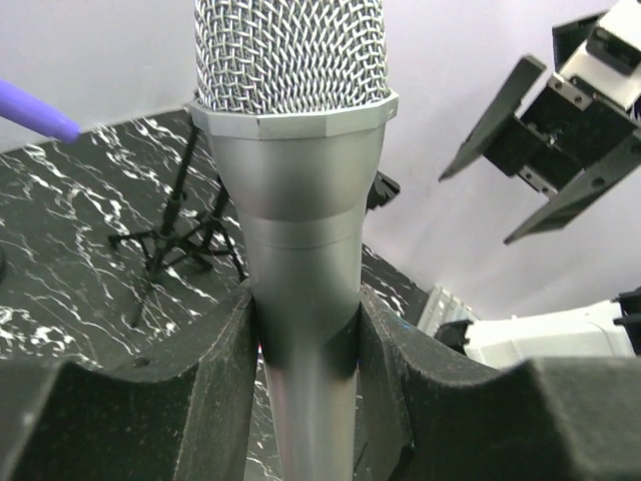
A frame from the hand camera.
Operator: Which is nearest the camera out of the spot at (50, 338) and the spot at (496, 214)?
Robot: The spot at (50, 338)
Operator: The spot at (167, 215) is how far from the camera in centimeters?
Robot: 51 centimeters
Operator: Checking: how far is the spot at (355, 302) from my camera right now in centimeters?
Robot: 12 centimeters
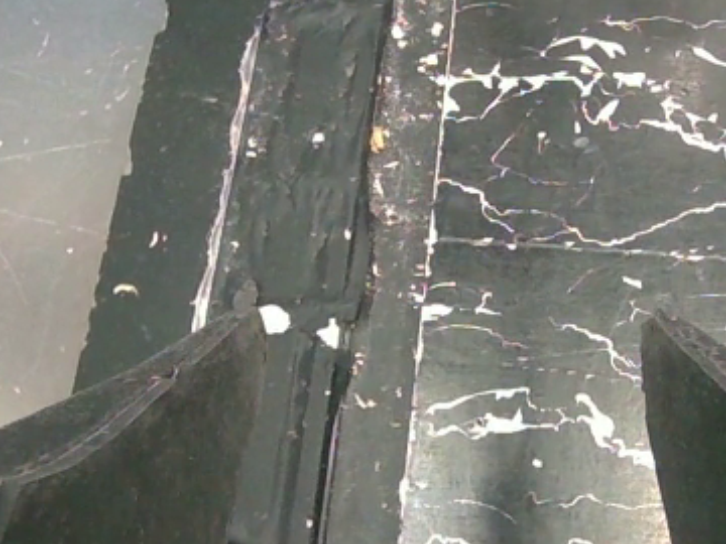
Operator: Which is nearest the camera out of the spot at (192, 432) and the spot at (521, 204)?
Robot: The spot at (192, 432)
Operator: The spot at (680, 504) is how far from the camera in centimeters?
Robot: 12 centimeters
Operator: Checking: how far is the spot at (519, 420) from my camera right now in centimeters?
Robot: 33 centimeters
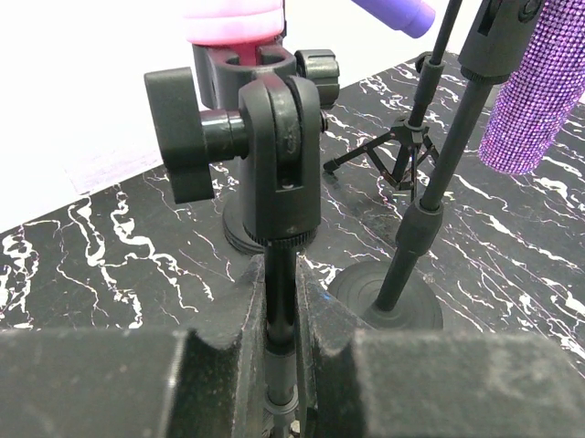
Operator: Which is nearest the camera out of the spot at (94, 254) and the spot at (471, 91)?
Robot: The spot at (471, 91)
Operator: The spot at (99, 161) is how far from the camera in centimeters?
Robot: 43 centimeters
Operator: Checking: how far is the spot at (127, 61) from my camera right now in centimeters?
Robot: 39 centimeters
